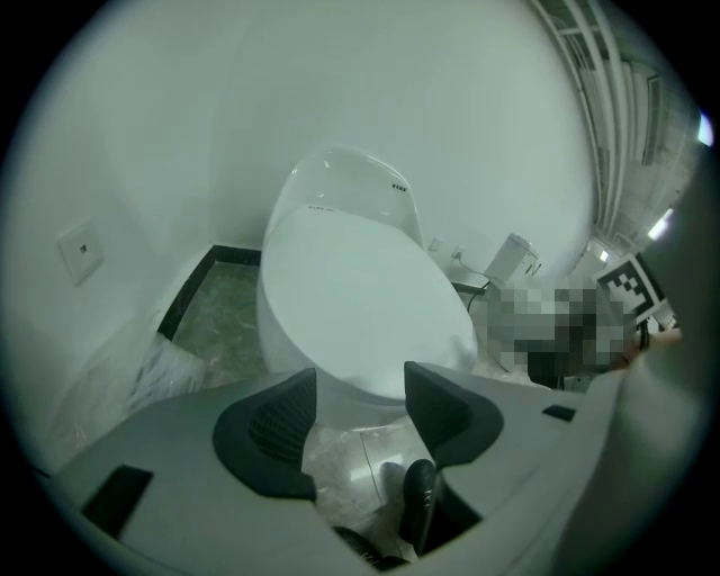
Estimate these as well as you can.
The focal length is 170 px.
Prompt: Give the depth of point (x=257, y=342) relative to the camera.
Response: About 20.0 inches.

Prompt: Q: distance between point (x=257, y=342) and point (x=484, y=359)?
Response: I'd say 44.8 inches.

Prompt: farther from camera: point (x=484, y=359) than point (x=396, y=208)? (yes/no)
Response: yes

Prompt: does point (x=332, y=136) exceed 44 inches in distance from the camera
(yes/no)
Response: no

